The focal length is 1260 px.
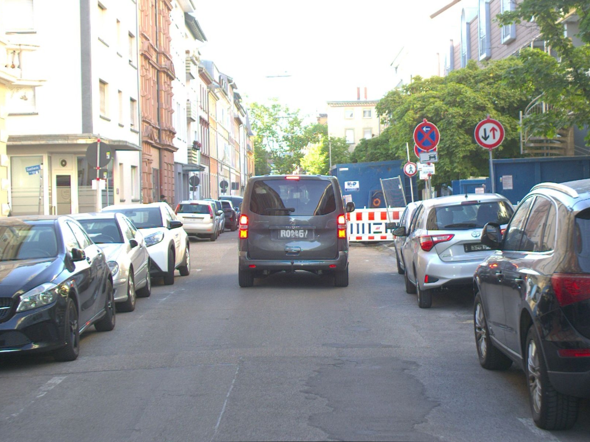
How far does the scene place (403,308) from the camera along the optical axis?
17.6 metres

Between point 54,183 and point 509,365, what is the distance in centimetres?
3308

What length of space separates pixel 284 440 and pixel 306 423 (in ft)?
2.00

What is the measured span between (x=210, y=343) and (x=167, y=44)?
49403mm

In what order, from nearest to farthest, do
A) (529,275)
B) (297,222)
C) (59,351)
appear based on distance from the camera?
(529,275)
(59,351)
(297,222)

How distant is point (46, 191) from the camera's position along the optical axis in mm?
42388

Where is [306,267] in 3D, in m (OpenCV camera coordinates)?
(0.19, 0.75, 20.26)

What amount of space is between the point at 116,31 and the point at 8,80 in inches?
755

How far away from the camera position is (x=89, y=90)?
4233 centimetres

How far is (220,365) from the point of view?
11673 mm

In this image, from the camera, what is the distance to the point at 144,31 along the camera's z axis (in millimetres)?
52918

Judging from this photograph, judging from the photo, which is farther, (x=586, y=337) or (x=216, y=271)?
(x=216, y=271)

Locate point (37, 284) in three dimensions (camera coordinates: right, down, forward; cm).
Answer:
(-242, 59, 1196)

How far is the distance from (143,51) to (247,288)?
112ft

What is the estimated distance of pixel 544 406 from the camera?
8506mm

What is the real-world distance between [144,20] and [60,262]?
41.8 m

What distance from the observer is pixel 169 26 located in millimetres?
61929

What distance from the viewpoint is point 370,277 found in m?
23.8

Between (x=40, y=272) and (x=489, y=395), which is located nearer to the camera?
(x=489, y=395)

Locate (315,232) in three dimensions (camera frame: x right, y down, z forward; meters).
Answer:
(0.32, 0.19, 20.29)

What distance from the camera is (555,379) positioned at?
26.6 ft

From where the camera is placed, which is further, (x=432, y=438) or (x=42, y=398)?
(x=42, y=398)

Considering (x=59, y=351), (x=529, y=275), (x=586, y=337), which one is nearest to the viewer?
(x=586, y=337)
